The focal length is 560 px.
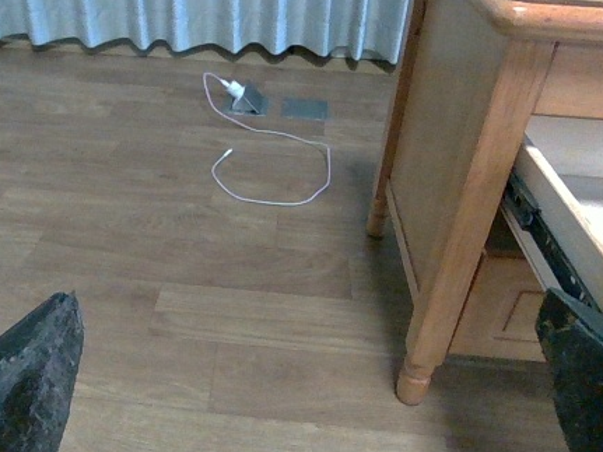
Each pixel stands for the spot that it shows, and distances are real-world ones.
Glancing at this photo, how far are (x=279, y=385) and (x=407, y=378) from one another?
0.166 metres

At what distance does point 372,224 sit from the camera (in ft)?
3.402

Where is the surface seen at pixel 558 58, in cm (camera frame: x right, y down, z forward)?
(20.1, -13.2, 45.4)

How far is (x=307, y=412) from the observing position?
0.722 metres

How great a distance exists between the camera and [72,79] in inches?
60.11

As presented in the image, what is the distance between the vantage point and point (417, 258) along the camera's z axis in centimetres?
72.6

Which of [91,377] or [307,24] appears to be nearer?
[91,377]

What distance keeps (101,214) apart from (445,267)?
0.680m

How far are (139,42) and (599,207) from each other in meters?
1.441

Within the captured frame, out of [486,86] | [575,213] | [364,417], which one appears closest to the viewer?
[575,213]

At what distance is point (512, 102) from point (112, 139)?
100.2 cm

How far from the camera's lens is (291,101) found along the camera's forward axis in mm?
1520

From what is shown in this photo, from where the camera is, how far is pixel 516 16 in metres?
0.422

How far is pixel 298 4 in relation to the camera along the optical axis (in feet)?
5.403

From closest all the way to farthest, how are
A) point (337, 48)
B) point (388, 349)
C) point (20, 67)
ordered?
point (388, 349)
point (20, 67)
point (337, 48)

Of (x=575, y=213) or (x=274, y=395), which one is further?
(x=274, y=395)

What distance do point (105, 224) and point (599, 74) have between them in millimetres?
809

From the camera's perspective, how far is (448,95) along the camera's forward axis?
61.2cm

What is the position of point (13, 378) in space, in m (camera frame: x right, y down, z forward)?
(-0.040, 0.021, 0.074)

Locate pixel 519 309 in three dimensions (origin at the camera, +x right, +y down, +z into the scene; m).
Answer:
(0.231, 0.089, 0.623)

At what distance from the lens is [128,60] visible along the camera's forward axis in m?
1.670

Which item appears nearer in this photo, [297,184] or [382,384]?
[382,384]

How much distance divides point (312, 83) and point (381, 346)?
1.004 meters
